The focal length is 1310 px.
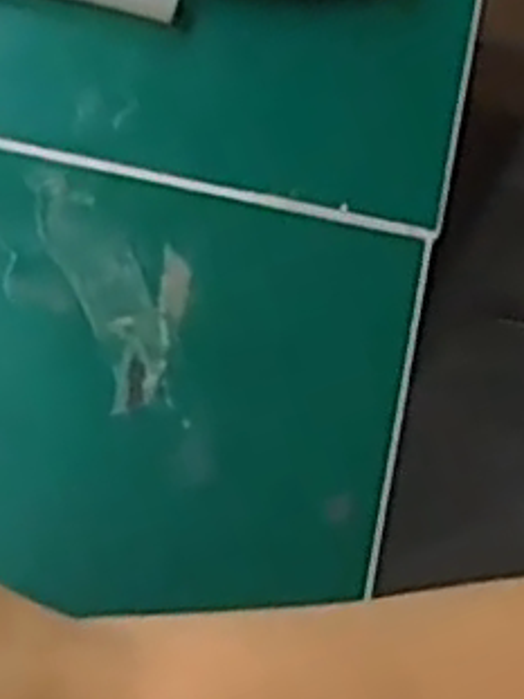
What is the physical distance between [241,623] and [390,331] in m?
0.120

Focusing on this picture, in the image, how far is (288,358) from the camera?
14.91 inches

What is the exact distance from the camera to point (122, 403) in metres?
0.370

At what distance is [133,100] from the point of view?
0.400 metres

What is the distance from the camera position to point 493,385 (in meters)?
1.080

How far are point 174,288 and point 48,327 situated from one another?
0.038 meters

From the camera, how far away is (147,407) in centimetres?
37.1

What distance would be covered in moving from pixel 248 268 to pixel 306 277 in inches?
0.69

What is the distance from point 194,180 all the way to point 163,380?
0.064 metres

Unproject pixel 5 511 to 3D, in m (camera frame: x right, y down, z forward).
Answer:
(-0.070, 0.044, 0.357)

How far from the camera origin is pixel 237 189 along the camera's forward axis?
394 mm

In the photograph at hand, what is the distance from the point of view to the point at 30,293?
379 mm

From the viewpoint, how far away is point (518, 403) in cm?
107.6

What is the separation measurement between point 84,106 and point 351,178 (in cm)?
8.5

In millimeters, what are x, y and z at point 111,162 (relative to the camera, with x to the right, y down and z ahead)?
(-46, -57, 394)

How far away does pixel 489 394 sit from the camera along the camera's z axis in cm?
108.3

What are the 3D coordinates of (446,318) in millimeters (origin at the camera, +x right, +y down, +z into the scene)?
(150, -26, 1076)
